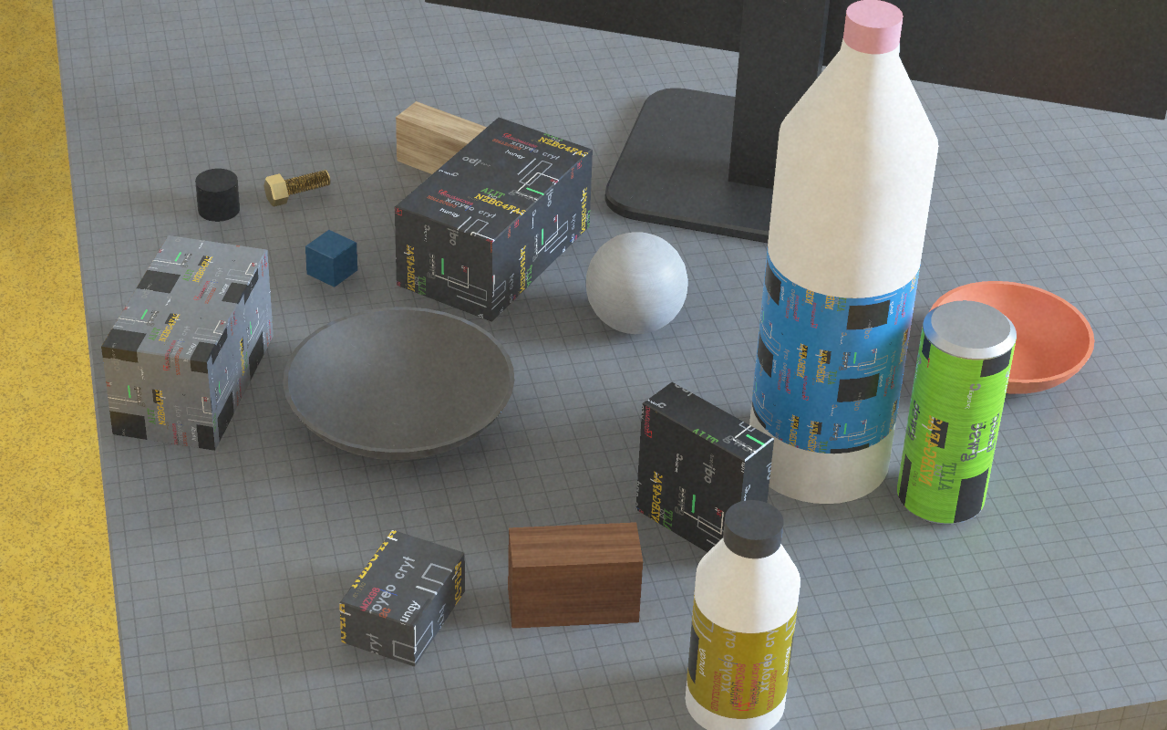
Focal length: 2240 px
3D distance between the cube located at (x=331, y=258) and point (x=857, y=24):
0.45 m
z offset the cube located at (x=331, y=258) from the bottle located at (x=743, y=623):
0.34 m
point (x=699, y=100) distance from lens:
1.69 m
